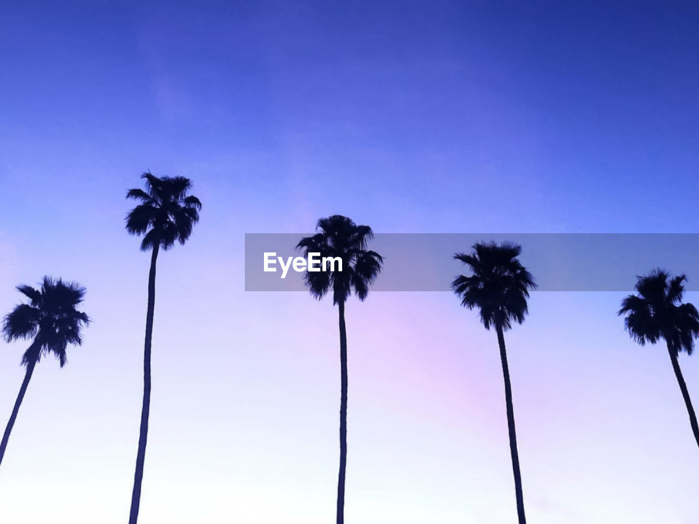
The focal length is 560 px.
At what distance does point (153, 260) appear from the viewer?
107 feet

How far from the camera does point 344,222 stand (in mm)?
34438

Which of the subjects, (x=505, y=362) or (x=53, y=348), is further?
(x=53, y=348)

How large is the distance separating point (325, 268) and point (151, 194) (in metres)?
11.6

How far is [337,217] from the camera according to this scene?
3459 cm

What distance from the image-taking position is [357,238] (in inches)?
1346

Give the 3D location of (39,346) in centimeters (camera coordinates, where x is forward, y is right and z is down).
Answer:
(3854, -2136, 584)

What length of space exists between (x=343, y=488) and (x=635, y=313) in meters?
22.5

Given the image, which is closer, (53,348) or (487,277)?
(487,277)

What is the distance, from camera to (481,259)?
33.2m

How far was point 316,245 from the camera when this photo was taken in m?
34.0

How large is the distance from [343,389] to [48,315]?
23.1 m

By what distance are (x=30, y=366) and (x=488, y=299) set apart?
3079 cm

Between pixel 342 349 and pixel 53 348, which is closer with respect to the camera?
pixel 342 349

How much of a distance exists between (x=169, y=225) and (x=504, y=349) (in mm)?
20940

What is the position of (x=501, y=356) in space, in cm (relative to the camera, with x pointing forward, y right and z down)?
(3159, 859, 535)

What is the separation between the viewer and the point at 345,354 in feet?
105

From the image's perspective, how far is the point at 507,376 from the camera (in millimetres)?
30932

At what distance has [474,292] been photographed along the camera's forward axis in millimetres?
32590

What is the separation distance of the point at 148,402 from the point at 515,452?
18.9 meters

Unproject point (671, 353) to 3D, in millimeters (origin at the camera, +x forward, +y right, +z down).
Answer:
(35363, 20379, 5813)
